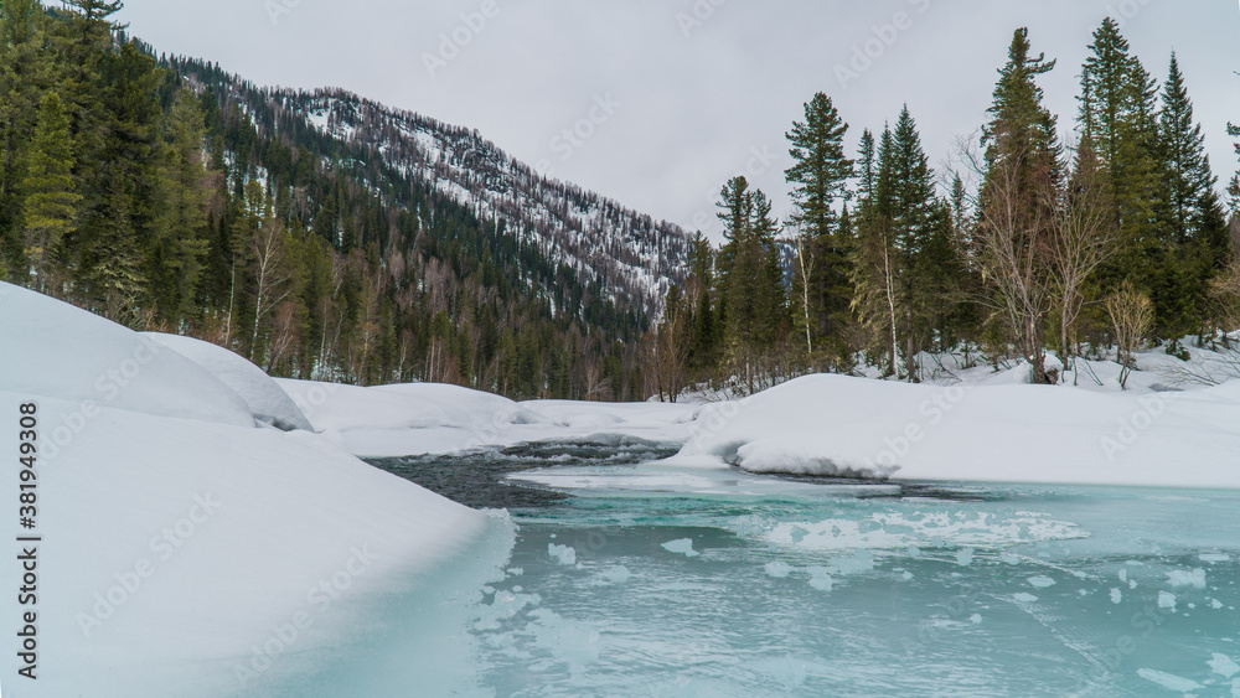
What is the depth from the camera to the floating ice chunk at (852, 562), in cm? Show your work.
Edge pixels: (831, 565), (873, 555)
True size across the view ≈ 35.4 cm
Apparent size = √((873 - 831)² + (565 - 555)²) = 43 px
Focal length ≈ 570 px
Depth = focal length × true size / apparent size = 570 × 35.4 / 43 = 469.3 cm
